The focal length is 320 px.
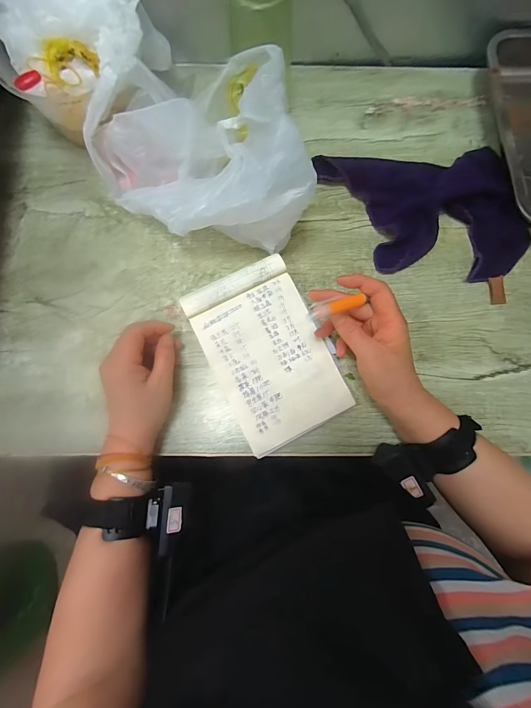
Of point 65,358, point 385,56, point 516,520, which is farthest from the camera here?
point 385,56

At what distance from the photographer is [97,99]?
13.01 inches

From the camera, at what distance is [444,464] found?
0.315 meters

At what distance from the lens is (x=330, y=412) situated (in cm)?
36.1

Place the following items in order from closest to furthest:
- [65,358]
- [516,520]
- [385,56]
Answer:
[516,520] < [65,358] < [385,56]

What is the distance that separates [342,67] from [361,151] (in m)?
0.151

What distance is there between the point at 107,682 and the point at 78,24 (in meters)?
0.631

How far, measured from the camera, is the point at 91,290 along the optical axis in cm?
40.0

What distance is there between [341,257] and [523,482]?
0.304m

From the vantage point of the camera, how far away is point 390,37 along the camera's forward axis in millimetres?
462

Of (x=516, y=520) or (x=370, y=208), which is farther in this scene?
(x=370, y=208)

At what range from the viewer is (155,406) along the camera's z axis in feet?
1.057

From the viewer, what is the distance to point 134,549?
301 millimetres

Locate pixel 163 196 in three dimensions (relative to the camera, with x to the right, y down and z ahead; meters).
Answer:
(-0.113, -0.174, 0.354)

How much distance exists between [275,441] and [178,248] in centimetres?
26.8

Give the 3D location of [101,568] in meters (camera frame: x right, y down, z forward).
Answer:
(-0.143, 0.188, 0.281)

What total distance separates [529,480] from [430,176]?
0.356 meters

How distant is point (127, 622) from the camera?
275 millimetres

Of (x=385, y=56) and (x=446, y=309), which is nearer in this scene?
(x=446, y=309)

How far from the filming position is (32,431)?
36.6cm

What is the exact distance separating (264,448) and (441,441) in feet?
0.585

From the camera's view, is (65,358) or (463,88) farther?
(463,88)

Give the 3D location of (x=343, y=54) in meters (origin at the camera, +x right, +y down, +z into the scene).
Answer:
(0.112, -0.431, 0.459)
